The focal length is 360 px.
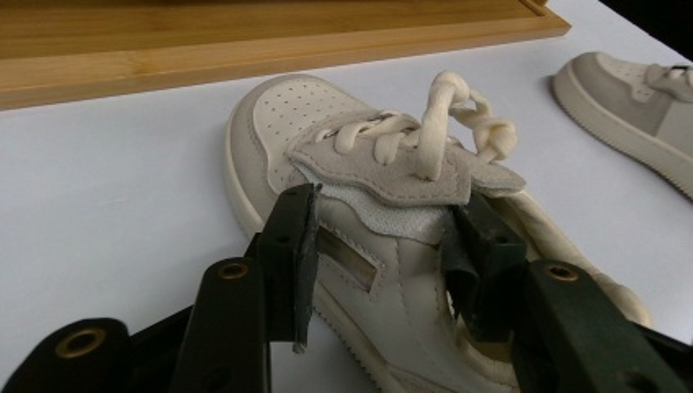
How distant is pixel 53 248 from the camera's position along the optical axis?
0.123 m

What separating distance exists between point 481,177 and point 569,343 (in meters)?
0.048

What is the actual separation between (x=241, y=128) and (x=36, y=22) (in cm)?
13.6

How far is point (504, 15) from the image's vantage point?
33.4 cm

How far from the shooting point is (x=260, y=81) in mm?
201

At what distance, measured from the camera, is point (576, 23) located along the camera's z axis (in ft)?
1.274

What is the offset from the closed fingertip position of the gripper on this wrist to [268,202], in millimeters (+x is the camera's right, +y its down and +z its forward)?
(-35, -6, 3)

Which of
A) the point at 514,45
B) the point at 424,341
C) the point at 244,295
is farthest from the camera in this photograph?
the point at 514,45

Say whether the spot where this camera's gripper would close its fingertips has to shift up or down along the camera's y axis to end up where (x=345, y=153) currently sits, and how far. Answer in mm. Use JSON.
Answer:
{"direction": "up", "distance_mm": 20}

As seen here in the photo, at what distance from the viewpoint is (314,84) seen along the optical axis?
152mm

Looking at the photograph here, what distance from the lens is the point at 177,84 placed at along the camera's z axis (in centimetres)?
18.1

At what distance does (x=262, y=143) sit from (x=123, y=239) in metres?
0.065

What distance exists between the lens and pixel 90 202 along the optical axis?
0.447ft

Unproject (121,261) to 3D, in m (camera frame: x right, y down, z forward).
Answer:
(-0.081, 0.023, 0.127)

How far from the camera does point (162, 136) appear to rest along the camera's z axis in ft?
0.532

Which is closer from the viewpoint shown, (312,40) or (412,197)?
(412,197)

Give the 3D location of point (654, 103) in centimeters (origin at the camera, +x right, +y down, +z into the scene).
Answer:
(20.3, -6.1, 23.2)

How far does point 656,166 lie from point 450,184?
0.813 ft

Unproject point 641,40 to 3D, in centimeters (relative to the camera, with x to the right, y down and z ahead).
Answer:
(34.3, -18.2, 41.0)

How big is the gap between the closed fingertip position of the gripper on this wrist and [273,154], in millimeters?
41

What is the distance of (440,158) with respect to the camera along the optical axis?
0.288 feet

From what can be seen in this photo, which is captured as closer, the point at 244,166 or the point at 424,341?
the point at 424,341

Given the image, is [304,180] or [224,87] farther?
[224,87]

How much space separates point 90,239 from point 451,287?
12.7 cm

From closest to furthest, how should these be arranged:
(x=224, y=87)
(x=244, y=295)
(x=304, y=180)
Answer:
(x=244, y=295)
(x=304, y=180)
(x=224, y=87)

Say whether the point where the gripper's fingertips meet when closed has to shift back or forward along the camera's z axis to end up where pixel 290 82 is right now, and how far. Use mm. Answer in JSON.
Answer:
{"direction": "forward", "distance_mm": 35}

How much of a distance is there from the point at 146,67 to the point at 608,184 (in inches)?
11.14
